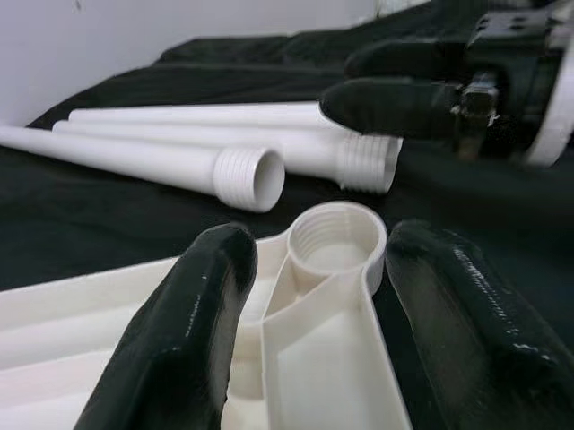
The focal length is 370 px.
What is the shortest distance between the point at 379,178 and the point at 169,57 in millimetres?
526

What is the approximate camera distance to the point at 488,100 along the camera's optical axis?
0.486 ft

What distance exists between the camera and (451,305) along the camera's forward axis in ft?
0.22

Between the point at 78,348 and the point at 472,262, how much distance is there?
211mm

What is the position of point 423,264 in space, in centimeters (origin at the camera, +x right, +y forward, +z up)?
(2.9, 7.7, -1.1)

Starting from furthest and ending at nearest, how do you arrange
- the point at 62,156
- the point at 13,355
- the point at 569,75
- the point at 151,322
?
the point at 62,156, the point at 13,355, the point at 569,75, the point at 151,322

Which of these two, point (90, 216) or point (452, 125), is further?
point (90, 216)

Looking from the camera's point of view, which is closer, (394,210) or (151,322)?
(151,322)

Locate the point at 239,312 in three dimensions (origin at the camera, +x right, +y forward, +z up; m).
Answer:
(-0.012, 0.088, -0.024)

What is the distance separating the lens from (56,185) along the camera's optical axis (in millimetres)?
353

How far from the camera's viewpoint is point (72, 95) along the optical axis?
0.51 meters

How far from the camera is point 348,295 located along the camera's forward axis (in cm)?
17.1

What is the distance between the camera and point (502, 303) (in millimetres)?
61

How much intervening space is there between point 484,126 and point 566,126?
2.9cm

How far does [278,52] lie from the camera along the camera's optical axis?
1.721ft

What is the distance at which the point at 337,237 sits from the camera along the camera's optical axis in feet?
0.67

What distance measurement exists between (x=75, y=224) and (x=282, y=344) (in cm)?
22.3

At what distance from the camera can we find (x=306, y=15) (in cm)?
85.3

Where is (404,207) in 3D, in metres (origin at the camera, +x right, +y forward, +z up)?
(0.073, 0.229, 0.004)

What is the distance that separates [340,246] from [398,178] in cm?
7.8

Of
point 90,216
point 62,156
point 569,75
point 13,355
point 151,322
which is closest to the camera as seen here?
point 151,322

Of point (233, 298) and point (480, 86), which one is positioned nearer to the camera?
point (233, 298)

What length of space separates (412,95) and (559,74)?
0.183ft
